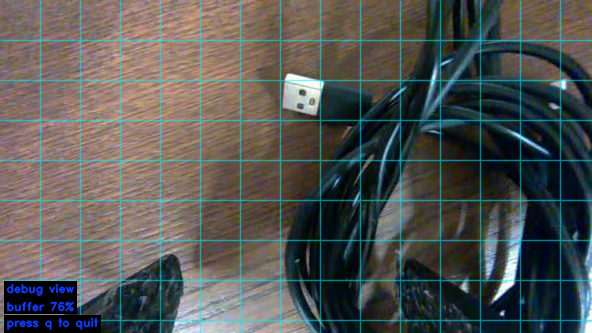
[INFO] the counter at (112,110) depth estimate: 4.3 inches
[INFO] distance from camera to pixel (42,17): 4.4 inches
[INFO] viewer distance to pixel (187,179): 4.3 inches
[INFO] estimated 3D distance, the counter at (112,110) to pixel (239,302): 3.3 inches
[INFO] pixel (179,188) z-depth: 4.3 inches
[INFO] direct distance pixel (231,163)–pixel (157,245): 1.6 inches
